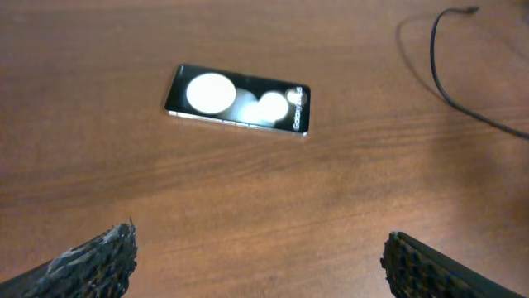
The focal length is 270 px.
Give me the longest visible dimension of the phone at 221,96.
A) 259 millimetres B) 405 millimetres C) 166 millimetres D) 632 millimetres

C)

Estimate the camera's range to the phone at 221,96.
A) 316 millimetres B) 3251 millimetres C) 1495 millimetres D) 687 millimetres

A)

